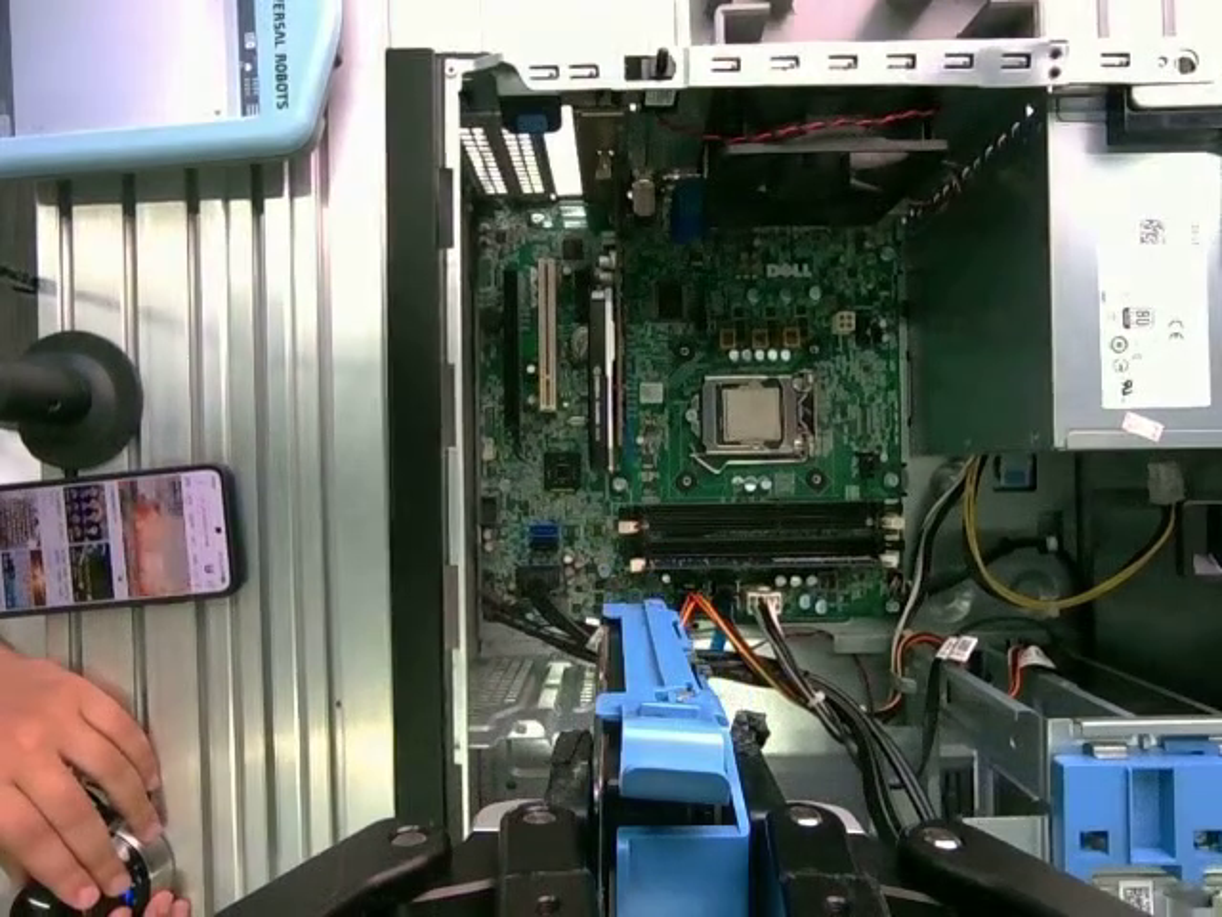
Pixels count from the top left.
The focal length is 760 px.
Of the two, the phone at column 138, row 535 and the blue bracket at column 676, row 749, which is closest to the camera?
the blue bracket
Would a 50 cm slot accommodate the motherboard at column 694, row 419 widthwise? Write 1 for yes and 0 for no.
1
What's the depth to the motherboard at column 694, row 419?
~43.2 cm
